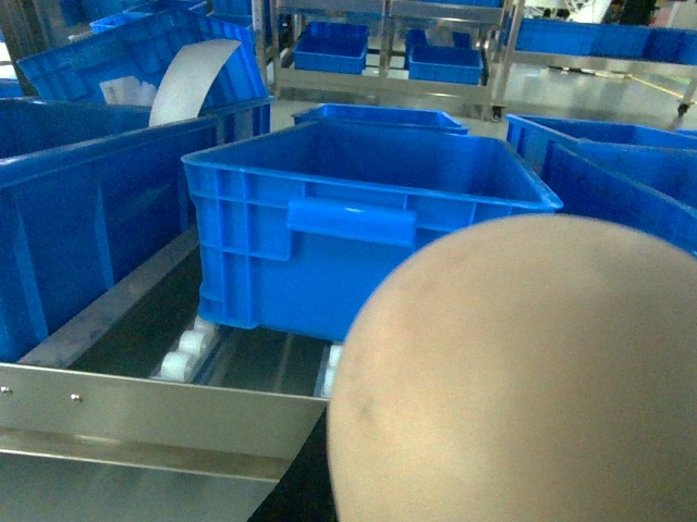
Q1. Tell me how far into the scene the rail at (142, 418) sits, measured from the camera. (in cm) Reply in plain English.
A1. The rail at (142, 418) is at a depth of 35.3 cm.

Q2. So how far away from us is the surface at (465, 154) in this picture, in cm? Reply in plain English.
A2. From the lens, the surface at (465, 154) is about 74.6 cm away.

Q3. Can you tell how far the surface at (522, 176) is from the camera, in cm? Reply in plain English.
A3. The camera is separated from the surface at (522, 176) by 46.9 cm.

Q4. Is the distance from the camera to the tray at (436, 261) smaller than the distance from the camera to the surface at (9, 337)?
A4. Yes.

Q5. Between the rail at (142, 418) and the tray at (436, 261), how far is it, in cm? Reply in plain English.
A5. The estimated distance from the rail at (142, 418) to the tray at (436, 261) is 34.6 cm.

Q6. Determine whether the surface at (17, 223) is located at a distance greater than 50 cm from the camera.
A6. No.

